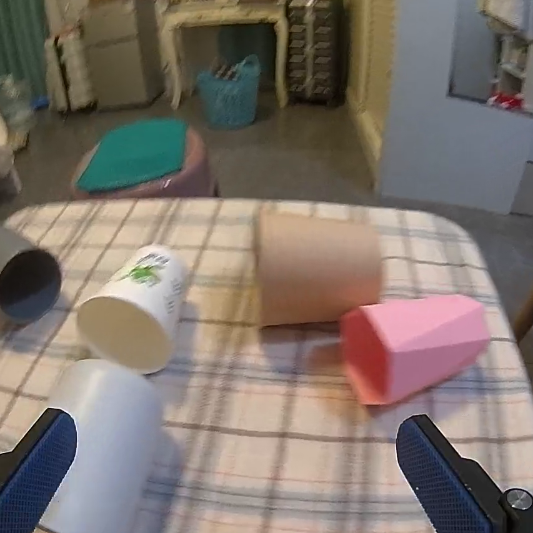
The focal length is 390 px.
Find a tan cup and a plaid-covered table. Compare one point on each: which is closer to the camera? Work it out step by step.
Tan cup: pixel (317, 277), depth ≈ 24.7 cm
Plaid-covered table: pixel (301, 464), depth ≈ 22.0 cm
Compare the depths: 22.0 < 24.7
Answer: plaid-covered table
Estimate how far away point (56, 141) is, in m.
2.082
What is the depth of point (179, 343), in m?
0.292
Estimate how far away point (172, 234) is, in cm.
39.2
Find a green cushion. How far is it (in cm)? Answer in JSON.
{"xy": [138, 158], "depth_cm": 64.6}
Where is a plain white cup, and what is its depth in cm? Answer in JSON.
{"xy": [104, 445], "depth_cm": 17.5}
